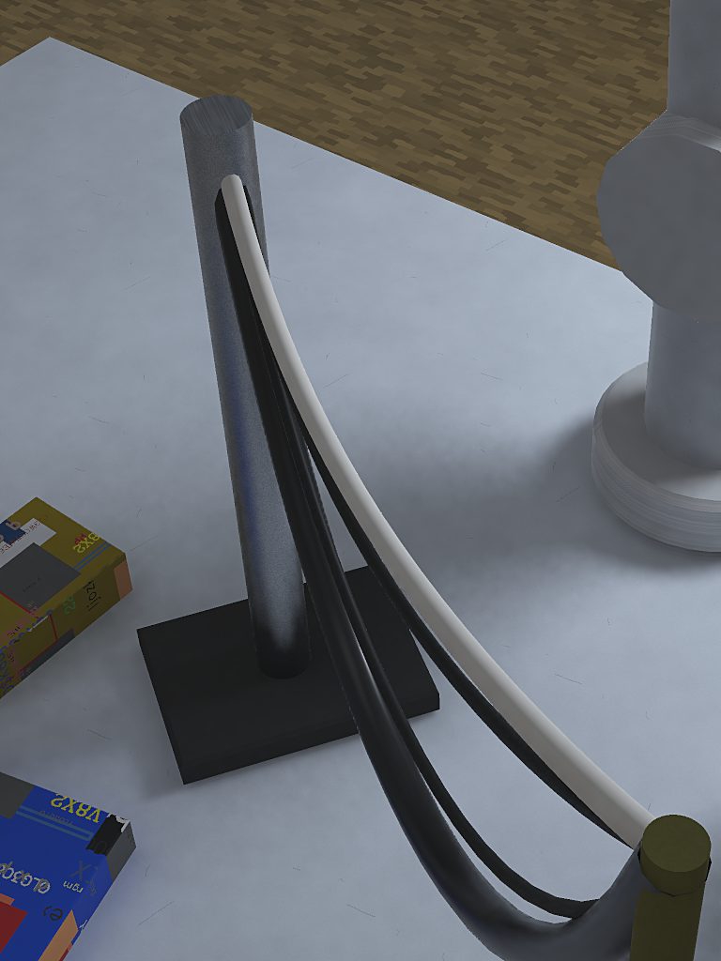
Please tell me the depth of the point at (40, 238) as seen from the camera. 1062 mm
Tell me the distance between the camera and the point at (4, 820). 729 mm
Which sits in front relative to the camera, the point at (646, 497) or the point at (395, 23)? the point at (646, 497)
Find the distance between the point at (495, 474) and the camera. 894 mm
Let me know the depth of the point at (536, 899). 426 mm
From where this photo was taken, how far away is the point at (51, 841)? 720 mm
